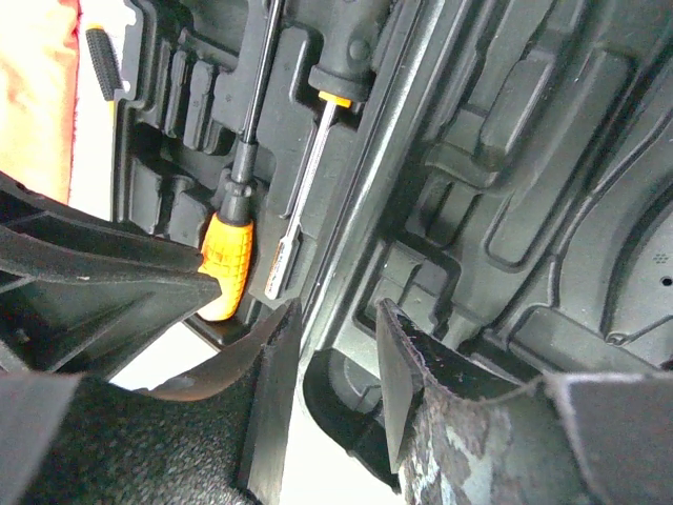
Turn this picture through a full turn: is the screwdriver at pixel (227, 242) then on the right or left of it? Left.
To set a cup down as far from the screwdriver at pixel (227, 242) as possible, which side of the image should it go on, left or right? Right.
